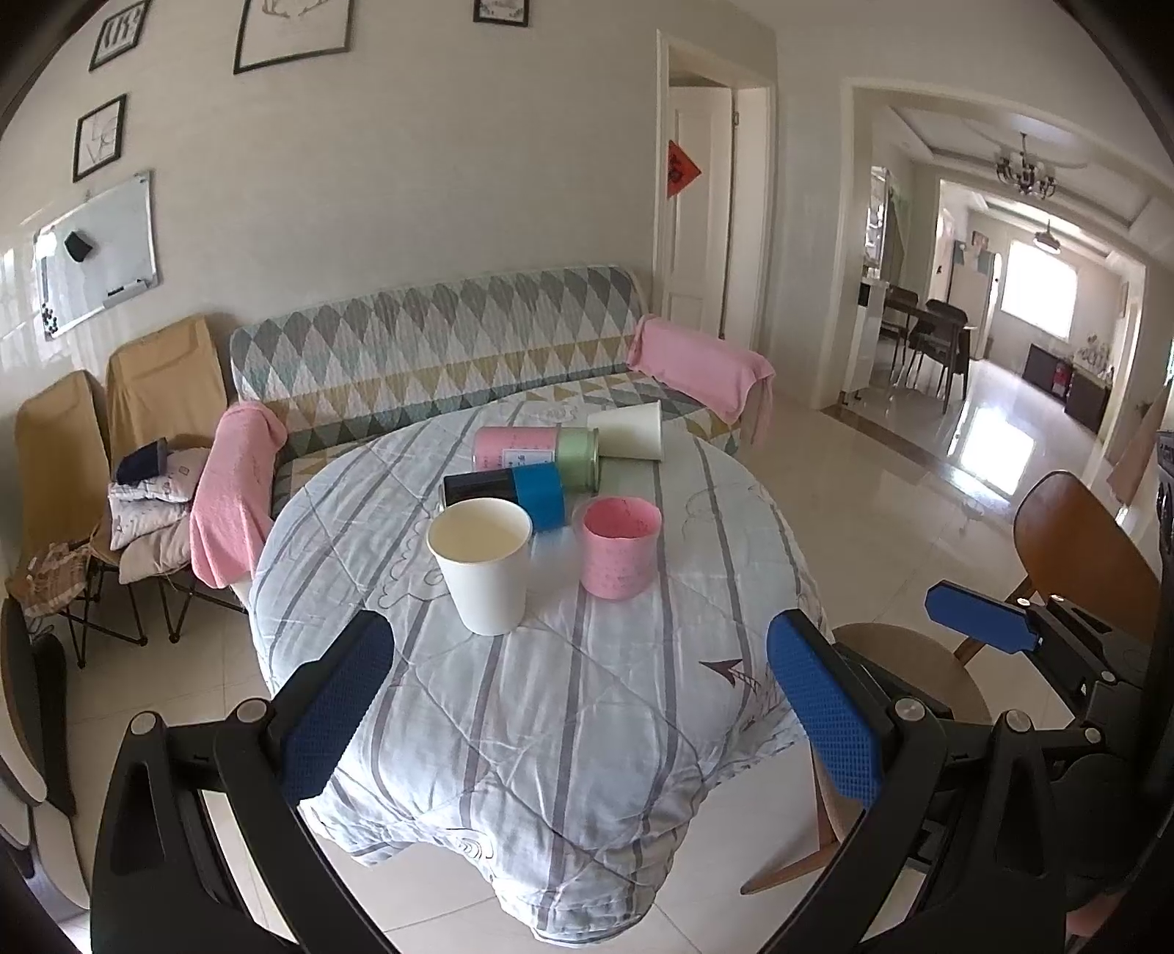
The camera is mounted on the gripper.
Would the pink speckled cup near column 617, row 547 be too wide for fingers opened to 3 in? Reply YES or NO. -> NO
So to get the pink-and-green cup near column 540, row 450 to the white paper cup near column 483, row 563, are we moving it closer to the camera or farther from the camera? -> closer
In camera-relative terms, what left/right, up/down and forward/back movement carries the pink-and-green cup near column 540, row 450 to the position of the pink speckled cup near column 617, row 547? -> right: 2.6 in / down: 3.2 in / back: 5.2 in
